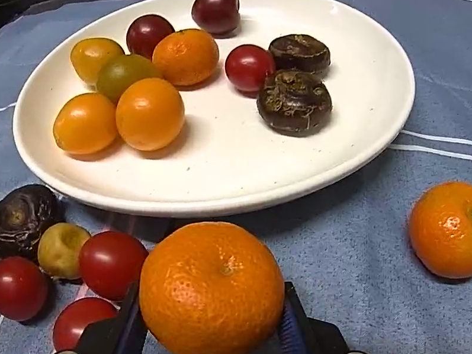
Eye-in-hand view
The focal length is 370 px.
<question>Hey, can you tell me whether the white plate seen at [232, 163] is closer to the camera or farther from it than the large orange mandarin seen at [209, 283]?</question>
<answer>Farther.</answer>
<question>Considering the gripper fingers open to 24 millimeters, is the large orange mandarin too wide to fit between them? Write 1 for yes and 0 for no.</question>
<answer>1</answer>
<question>If the robot picked up the large orange mandarin and carried it over to the white plate seen at [232, 163], would it move up or down in the image?</question>
<answer>Up.</answer>
